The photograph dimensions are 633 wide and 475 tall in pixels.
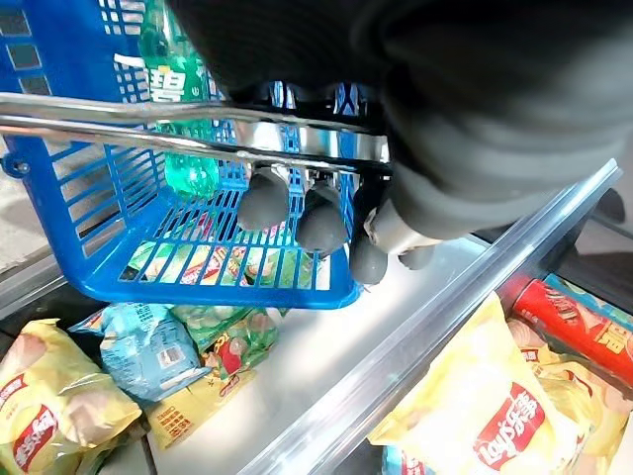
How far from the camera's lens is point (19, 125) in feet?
0.327

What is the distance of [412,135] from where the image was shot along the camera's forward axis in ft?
0.208

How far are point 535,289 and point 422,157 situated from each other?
0.484 meters

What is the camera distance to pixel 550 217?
379 mm

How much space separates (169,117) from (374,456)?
385mm

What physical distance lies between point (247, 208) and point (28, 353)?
503 mm

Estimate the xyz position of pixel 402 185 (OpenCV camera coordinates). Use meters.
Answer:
(0.020, -0.018, 0.078)

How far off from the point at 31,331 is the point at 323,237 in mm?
527

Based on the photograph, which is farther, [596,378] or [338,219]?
[596,378]

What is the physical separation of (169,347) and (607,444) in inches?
24.19

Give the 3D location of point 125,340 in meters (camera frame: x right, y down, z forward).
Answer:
(-0.300, 0.130, 0.470)

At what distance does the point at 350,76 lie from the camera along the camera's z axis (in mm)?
71

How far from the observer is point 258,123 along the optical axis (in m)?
0.102

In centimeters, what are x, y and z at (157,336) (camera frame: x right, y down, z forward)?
(-25.7, 12.7, 48.2)

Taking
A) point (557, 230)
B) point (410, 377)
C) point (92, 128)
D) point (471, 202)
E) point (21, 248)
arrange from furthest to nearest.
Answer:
point (21, 248), point (557, 230), point (410, 377), point (92, 128), point (471, 202)

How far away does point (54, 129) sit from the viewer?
10.1 centimetres

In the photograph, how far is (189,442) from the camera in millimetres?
548

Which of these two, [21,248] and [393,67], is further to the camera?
[21,248]

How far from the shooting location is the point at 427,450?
11.02 inches

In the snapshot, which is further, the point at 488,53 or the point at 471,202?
the point at 471,202

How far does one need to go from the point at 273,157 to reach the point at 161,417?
566 mm

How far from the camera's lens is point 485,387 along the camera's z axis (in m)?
0.297

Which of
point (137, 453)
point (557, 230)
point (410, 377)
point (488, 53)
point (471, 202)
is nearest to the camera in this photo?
point (488, 53)
